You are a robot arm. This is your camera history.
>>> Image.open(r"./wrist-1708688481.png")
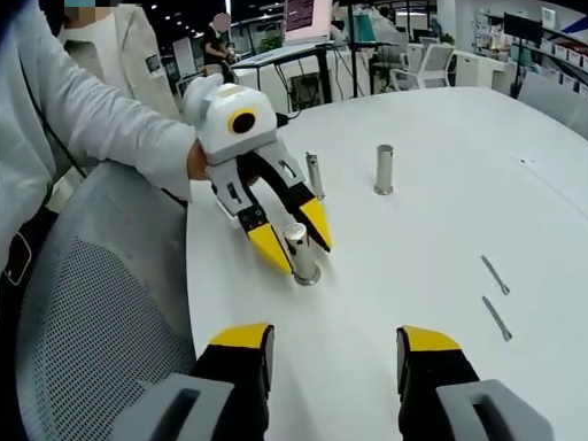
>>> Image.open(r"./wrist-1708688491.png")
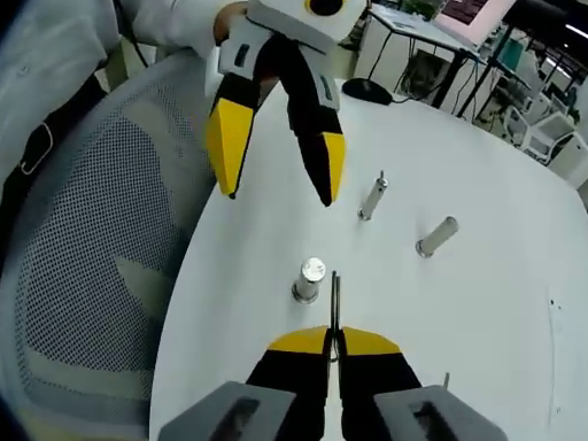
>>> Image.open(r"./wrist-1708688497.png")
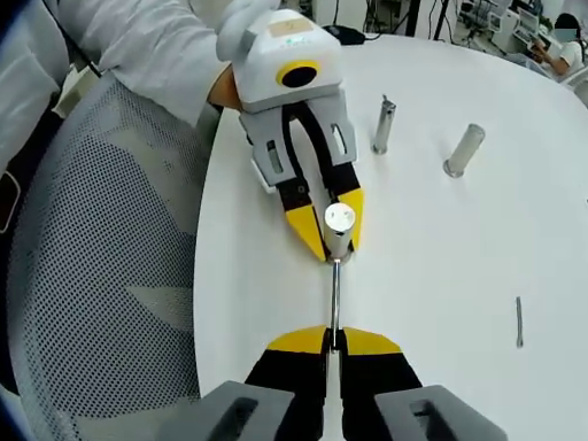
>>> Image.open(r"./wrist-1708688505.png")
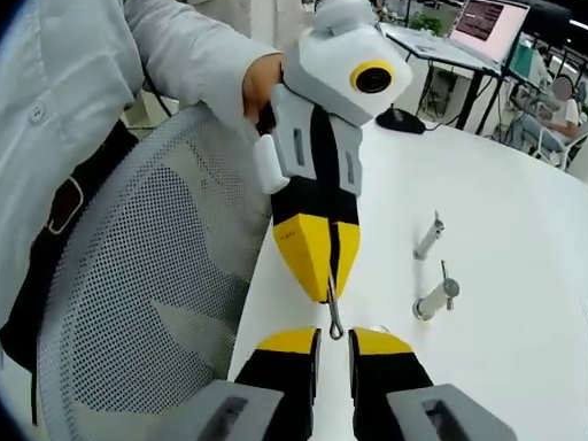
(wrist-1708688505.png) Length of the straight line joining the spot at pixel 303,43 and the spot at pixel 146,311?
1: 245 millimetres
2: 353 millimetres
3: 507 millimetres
1
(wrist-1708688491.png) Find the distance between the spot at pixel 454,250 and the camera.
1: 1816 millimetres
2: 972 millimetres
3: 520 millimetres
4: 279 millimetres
4
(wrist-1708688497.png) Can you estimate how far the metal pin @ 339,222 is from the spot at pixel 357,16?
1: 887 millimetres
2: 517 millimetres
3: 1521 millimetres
3
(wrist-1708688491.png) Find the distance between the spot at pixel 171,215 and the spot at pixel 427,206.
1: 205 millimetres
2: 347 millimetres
2
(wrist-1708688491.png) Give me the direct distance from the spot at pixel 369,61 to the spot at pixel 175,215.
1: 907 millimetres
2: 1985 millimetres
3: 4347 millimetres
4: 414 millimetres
2
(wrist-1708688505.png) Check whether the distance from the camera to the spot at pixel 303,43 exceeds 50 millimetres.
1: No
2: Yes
2
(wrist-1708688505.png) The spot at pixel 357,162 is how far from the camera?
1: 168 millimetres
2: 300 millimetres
1
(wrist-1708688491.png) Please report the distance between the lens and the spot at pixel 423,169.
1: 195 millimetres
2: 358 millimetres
2
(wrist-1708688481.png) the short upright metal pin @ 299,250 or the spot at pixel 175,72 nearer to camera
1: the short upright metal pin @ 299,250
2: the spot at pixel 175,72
1
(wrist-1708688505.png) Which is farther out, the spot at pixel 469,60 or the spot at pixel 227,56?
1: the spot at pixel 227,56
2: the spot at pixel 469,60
2
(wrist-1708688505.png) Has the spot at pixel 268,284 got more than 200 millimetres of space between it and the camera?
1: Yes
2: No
1
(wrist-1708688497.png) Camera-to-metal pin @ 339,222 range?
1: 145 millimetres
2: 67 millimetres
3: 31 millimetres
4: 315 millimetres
1
